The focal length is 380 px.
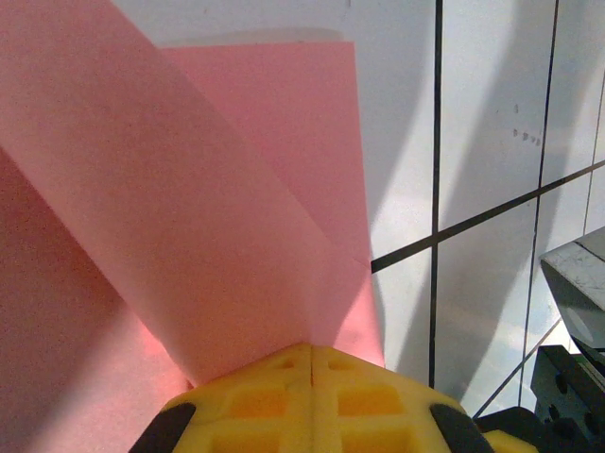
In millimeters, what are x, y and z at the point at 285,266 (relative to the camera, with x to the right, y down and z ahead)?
(-3, 8, 84)

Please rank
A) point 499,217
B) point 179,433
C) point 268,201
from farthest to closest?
point 499,217 → point 268,201 → point 179,433

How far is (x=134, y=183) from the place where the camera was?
0.197 ft

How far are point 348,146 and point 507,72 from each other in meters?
0.10

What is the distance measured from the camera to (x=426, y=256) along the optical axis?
0.13 meters

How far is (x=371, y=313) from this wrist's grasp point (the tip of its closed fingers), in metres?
0.03

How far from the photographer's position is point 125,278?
6.2 cm

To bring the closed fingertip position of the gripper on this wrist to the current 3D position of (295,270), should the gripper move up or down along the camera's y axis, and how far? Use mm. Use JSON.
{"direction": "up", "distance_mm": 25}

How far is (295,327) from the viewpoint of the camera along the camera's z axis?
88 millimetres

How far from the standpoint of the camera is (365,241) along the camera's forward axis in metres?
0.10

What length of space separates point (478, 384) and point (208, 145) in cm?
17.3

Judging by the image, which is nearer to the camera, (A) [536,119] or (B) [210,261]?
(B) [210,261]

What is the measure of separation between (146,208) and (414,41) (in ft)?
0.28

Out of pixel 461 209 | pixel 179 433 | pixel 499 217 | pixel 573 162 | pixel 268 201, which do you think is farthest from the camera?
pixel 573 162

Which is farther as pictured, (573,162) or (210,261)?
(573,162)

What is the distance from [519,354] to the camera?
0.686 feet

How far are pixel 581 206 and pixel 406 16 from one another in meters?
0.22

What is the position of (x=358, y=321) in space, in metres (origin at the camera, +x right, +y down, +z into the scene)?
(0.016, 0.026, 0.104)

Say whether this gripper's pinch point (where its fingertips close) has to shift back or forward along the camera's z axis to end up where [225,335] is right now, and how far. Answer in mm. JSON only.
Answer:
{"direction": "back", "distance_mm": 18}

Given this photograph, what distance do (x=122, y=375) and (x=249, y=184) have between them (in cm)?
4.2

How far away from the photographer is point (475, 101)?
13.2 cm

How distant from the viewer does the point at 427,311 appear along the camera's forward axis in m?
0.13

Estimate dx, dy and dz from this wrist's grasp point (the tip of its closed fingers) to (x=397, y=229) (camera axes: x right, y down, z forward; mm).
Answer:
(28, -34, 19)

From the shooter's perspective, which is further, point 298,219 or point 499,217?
point 499,217

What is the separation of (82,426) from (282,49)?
0.258 ft

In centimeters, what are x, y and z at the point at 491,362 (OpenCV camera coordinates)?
(9.4, 6.6, 18.2)

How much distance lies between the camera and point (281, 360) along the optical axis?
0.266 feet
